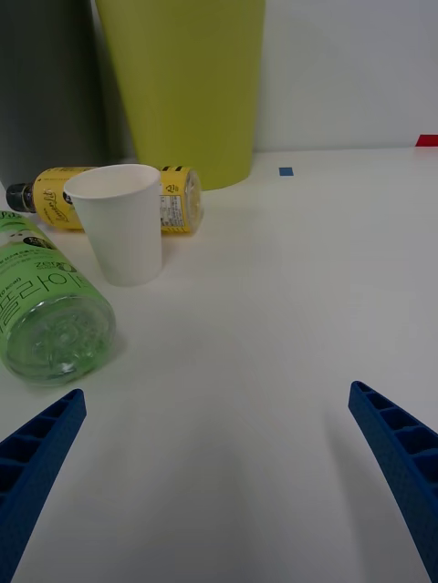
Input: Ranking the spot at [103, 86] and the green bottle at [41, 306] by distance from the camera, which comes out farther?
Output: the spot at [103, 86]
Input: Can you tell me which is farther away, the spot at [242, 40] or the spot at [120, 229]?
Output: the spot at [242, 40]
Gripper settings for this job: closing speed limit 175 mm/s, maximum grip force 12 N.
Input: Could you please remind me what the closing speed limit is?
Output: The closing speed limit is 175 mm/s.
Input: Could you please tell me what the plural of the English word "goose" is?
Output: Geese
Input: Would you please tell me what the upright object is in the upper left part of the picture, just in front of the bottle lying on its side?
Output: A white cup
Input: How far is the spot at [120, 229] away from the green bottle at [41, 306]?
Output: about 9.4 centimeters
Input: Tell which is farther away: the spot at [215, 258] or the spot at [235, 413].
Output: the spot at [215, 258]
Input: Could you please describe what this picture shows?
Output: A white surface holds a white cup, a green bottle and a yellow-labelled bottle lying on its side, with a large yellow-green container behind them and blue gripper fingers at the lower edges.
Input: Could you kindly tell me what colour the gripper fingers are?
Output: Dark blue
